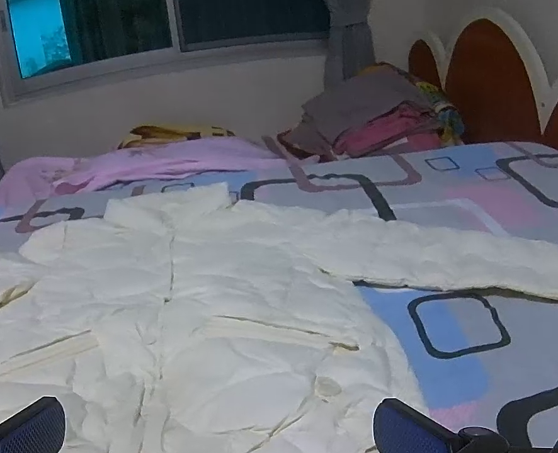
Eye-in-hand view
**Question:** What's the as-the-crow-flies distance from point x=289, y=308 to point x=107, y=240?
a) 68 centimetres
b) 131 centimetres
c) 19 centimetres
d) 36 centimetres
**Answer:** d

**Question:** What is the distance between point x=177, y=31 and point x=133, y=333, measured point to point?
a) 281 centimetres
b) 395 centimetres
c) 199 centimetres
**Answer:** c

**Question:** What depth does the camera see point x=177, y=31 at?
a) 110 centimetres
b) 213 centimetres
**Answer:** b

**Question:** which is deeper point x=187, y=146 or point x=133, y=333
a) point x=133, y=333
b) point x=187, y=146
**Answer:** b

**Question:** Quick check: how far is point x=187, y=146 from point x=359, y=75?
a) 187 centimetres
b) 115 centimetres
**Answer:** b

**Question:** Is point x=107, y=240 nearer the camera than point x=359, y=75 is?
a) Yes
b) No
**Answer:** a

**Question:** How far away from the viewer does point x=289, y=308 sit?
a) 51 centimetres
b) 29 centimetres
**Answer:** a

